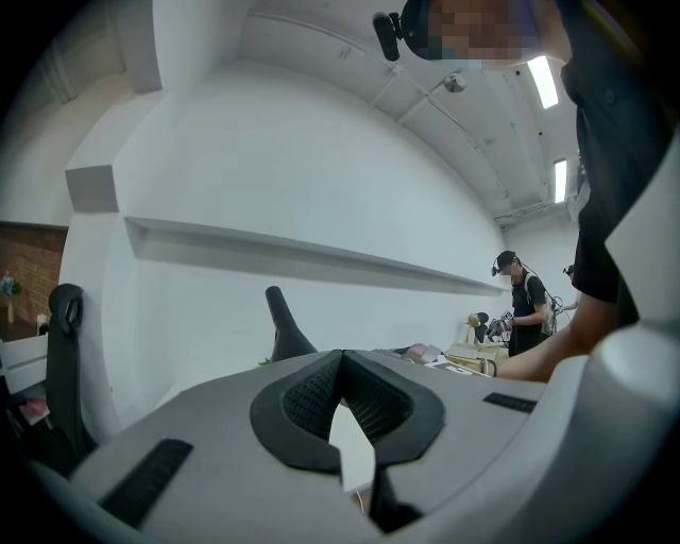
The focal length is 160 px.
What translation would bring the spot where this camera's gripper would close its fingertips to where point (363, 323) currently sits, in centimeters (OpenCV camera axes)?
(12.7, 26.7, 83.7)

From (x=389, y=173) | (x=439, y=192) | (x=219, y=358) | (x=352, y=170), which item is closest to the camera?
(x=219, y=358)

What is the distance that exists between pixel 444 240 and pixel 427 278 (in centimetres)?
38.4

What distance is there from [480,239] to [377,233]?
210.1 centimetres

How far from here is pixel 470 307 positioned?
1757mm

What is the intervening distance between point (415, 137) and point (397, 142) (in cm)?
53.1

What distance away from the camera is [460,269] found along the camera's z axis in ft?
4.544

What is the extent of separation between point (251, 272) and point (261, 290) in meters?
0.099

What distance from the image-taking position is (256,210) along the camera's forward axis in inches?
23.55

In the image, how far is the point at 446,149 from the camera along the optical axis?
4.927 ft

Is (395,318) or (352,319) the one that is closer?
(352,319)

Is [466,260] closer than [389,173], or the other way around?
[389,173]

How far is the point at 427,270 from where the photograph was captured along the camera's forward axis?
45.40 inches

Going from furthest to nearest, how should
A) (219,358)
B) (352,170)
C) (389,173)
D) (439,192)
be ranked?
(439,192) > (389,173) > (352,170) > (219,358)

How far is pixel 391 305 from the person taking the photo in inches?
42.15

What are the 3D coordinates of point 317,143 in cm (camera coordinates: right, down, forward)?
(-14.4, -74.4, 78.6)

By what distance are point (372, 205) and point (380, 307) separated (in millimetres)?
648

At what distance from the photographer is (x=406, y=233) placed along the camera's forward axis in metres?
1.026

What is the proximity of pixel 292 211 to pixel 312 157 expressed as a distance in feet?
1.219

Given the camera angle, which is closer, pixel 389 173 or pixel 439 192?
pixel 389 173

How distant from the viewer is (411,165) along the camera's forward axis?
4.040 ft

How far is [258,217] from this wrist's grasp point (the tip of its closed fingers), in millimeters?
663

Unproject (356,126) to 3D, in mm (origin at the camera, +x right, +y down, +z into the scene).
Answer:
(111, -1099, 972)

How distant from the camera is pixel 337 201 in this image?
79.7cm

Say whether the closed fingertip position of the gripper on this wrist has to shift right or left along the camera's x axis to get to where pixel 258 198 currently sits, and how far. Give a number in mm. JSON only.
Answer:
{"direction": "left", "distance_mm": 365}

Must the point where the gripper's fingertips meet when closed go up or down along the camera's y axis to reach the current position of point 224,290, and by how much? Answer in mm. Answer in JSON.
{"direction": "down", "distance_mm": 34}

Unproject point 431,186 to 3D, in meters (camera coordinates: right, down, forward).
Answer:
(0.885, -0.836, 1.349)
